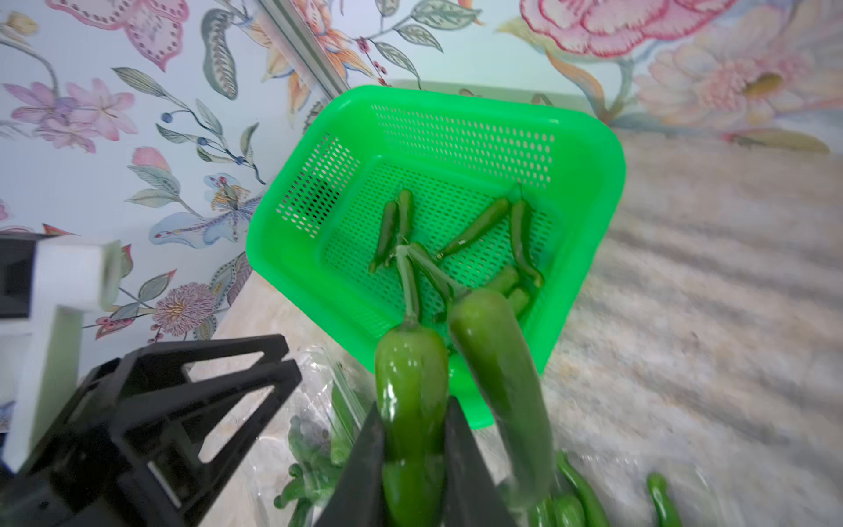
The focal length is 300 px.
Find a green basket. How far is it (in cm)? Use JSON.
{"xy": [466, 150], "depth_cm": 35.6}
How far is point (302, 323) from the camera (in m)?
0.420
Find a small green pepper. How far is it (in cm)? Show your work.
Position in the image: (496, 211)
Edge pixels: (448, 255), (508, 200)
Apparent size = √((508 − 448)² + (255 − 200)²) = 81 px
Real size ≈ 8.9 cm
Distance from the camera = focal length × real size ÷ apparent size = 300 × 8.9 ÷ 81 = 33.0 cm
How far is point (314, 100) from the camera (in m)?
0.533
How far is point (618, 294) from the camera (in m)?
0.277
